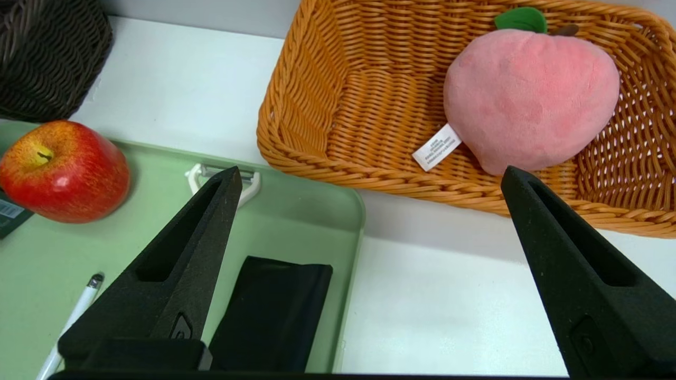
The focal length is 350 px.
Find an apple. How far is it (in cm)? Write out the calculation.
Position in the image: (64, 169)
Edges: (44, 216), (88, 127)
Apparent size = √((88 - 44)² + (216 - 127)²) = 99 px
Real size ≈ 7.3 cm
Distance from the camera = focal length × real size / apparent size = 350 × 7.3 / 99 = 25.8 cm
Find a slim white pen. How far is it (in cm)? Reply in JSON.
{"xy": [53, 364], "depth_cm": 25.3}
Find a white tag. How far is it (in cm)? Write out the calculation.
Position in the image: (442, 144)
Edges: (419, 164), (454, 132)
Apparent size = √((454 - 419)² + (164 - 132)²) = 47 px
Real size ≈ 4.0 cm
Distance from the camera = focal length × real size / apparent size = 350 × 4.0 / 47 = 29.8 cm
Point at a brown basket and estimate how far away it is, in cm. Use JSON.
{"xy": [350, 114], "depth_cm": 32.9}
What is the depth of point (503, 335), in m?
0.272
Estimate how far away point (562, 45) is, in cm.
24.0
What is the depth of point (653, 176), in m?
0.241
